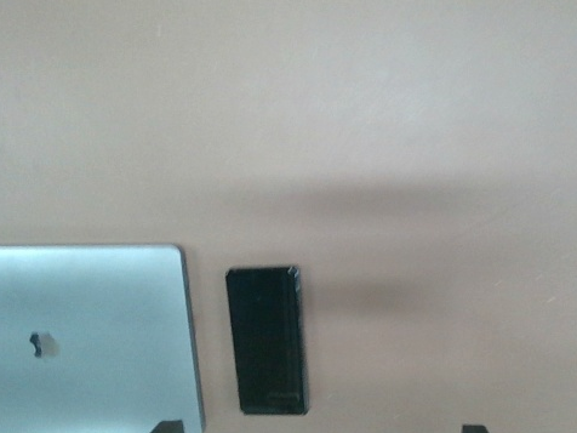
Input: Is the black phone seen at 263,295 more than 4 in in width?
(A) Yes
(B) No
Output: B
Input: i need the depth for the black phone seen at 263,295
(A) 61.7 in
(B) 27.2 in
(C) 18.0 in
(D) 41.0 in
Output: C
